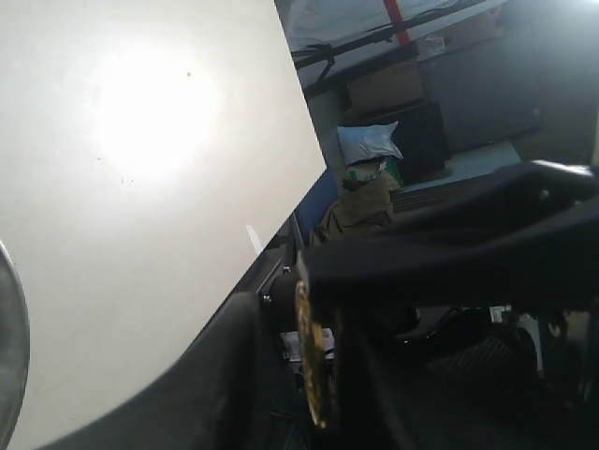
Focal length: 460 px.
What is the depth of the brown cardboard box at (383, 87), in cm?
333.0
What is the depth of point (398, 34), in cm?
197.3
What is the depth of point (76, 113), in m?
0.346
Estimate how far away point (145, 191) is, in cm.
39.8
